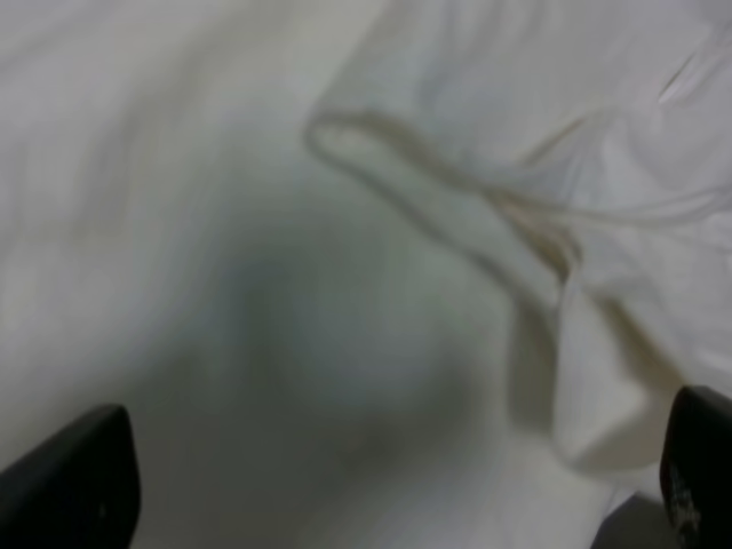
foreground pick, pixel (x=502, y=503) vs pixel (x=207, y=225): pixel (x=207, y=225)
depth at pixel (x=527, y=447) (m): 0.291
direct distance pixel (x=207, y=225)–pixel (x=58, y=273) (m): 0.046
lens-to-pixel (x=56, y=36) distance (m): 0.183
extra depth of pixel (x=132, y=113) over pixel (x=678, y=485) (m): 0.073
